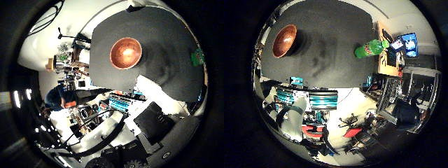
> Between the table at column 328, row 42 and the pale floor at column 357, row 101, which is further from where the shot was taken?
The pale floor.
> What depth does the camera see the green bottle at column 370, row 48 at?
Approx. 20.7 cm.
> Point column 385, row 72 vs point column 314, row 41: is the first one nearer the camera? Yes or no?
No.
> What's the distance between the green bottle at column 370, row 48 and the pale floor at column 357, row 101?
Approx. 155.2 cm.
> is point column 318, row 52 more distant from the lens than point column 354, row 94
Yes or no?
No.
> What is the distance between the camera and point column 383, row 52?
Approx. 48.0 cm.
